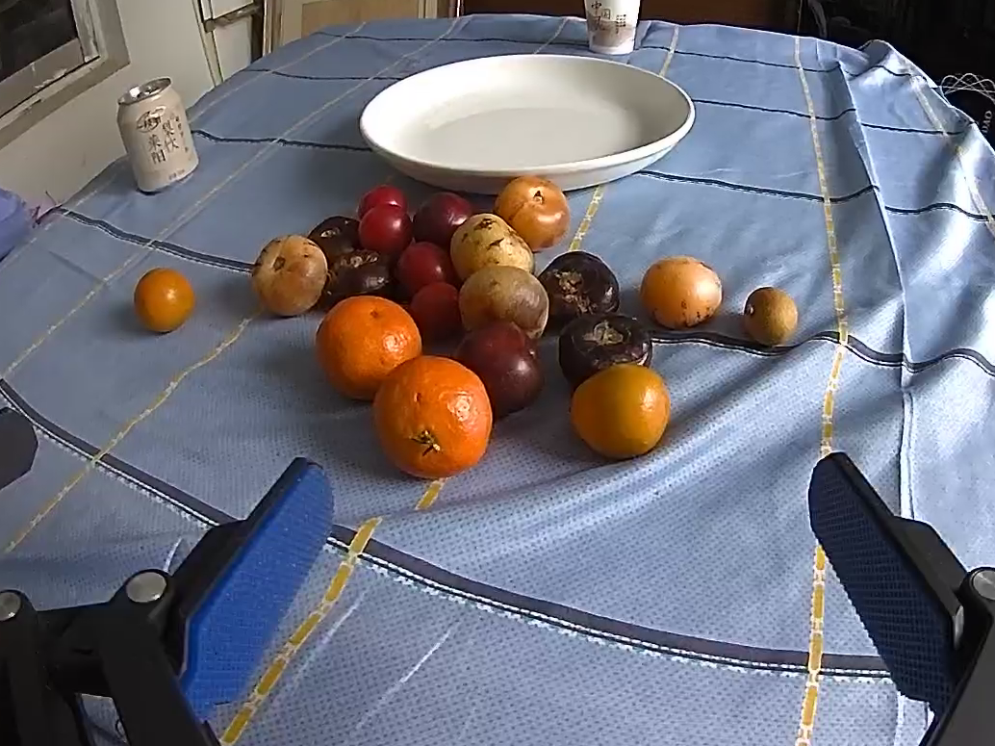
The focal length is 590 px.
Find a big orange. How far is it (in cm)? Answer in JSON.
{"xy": [434, 404], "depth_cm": 20.5}
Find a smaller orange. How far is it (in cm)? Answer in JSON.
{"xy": [365, 339], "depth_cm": 23.9}
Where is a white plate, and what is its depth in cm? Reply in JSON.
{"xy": [578, 122], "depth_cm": 48.6}
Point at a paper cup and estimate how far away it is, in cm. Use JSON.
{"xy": [610, 0], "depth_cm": 61.9}
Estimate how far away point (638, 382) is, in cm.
22.6
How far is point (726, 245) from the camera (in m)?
0.355
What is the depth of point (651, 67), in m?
0.626
